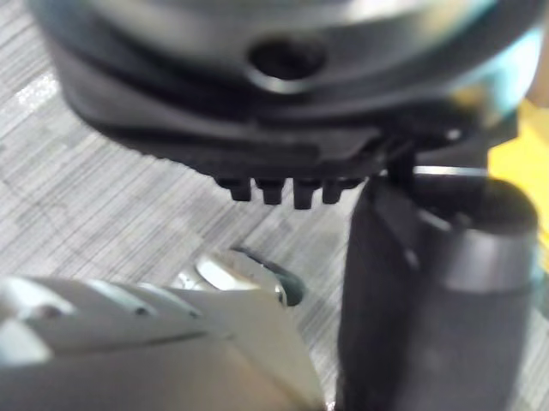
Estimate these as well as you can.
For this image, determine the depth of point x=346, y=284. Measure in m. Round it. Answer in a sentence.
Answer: I'd say 0.07 m.
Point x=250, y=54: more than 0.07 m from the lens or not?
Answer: No
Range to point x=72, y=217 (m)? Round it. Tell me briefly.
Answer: Depth: 0.55 m.
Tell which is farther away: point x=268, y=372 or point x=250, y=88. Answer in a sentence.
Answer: The farther one is point x=268, y=372.
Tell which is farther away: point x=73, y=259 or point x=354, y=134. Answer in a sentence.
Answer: Point x=73, y=259 is farther.
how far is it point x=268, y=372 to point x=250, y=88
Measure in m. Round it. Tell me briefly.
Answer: Looks like 0.10 m.
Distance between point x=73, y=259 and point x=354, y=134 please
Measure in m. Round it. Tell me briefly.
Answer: About 0.69 m, straight-line.
